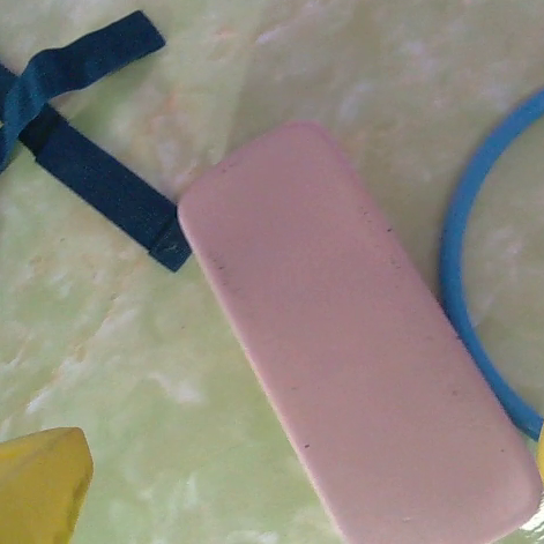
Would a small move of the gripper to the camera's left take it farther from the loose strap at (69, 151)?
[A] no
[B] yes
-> A
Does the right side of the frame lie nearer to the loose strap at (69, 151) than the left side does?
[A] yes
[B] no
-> B
